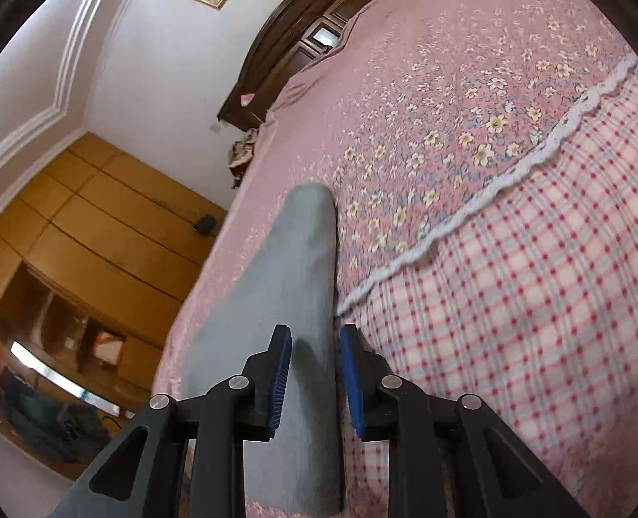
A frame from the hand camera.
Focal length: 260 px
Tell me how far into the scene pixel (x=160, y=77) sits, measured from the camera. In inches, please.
roughly 75.8 inches
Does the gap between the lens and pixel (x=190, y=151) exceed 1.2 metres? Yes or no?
yes
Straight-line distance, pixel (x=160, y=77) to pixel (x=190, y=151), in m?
roughly 0.969 metres
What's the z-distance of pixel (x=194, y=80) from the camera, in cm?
roughly 200.0 centimetres
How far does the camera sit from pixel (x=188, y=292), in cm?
roughly 214.0 centimetres
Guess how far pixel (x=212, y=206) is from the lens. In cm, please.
roughly 288.0 centimetres
